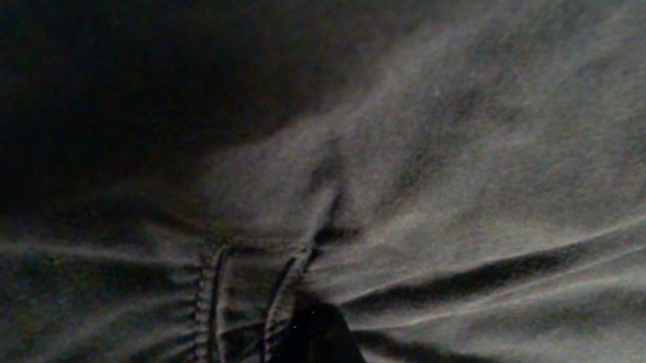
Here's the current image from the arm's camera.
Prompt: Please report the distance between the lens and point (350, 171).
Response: 77mm

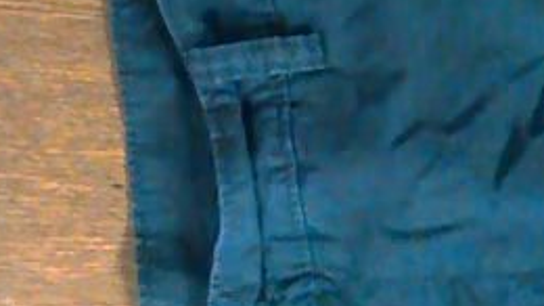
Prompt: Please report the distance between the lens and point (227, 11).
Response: 215mm

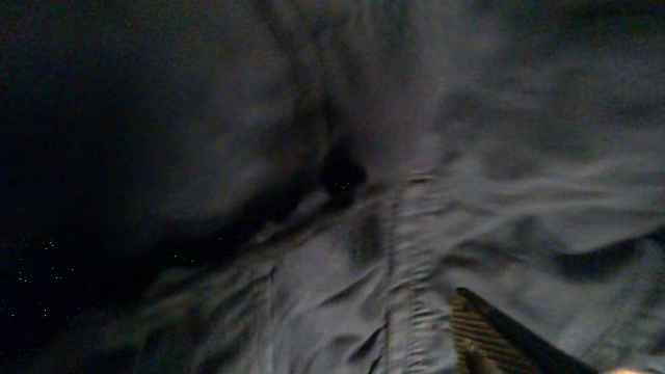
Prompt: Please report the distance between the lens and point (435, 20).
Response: 100mm

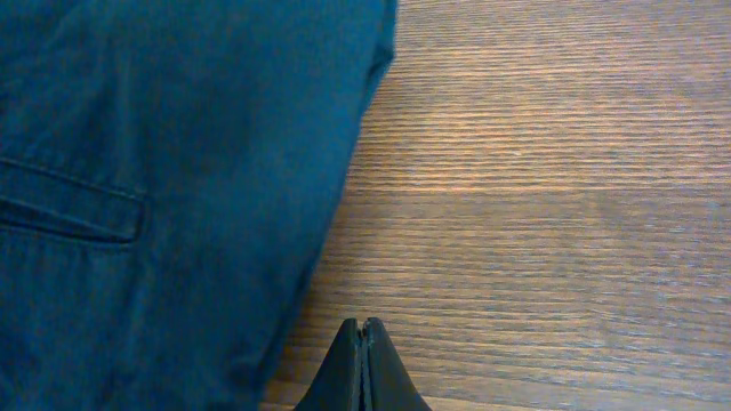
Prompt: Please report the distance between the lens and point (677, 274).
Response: 120mm

